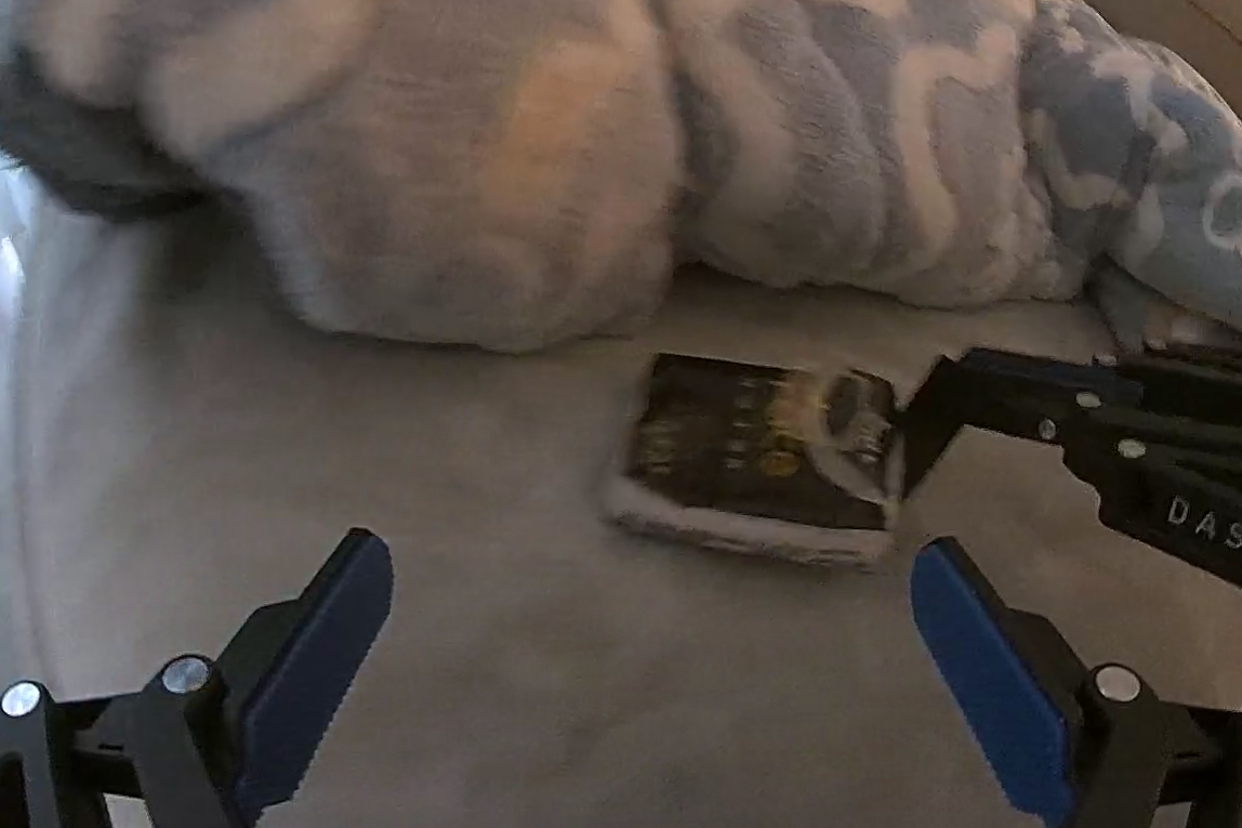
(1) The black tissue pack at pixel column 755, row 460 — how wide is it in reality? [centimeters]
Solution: 7.1 centimeters
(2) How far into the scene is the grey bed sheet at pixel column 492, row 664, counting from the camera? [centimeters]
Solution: That's 12.8 centimeters.
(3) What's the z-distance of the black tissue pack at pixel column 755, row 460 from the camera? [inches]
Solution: It's about 6.4 inches away.
